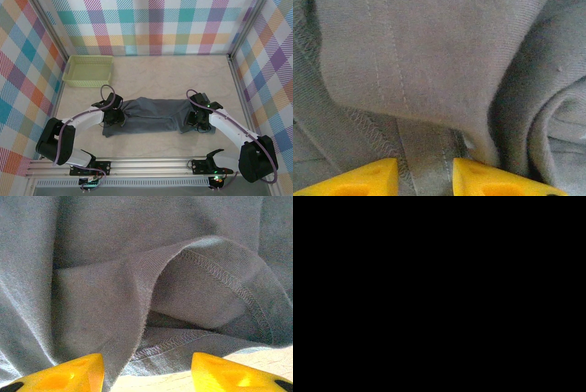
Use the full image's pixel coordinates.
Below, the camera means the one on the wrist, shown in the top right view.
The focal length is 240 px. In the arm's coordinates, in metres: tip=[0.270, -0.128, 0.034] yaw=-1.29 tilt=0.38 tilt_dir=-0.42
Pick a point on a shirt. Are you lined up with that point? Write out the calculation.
Shirt: at (433, 23)
Where the gripper would land: (424, 168)
Offset right in the picture: about -0.001 m
Offset up in the picture: about 0.054 m
Picture right, in the arm's axes = (cos(yaw), sin(yaw)) = (cos(-1.29), sin(-1.29)) = (0.277, -0.961)
Picture up, in the arm's axes = (-sin(yaw), cos(yaw)) = (0.961, 0.277)
Move = offset right * picture right + offset up * picture up = -0.001 * (0.277, -0.961) + 0.054 * (0.961, 0.277) = (0.052, 0.016) m
Goal = tip + move = (0.270, -0.128) + (0.052, 0.016) = (0.322, -0.112) m
Length of the move = sqrt(0.052^2 + 0.016^2) = 0.054 m
Lined up (within 0.02 m)? 0.054 >= 0.02, so no
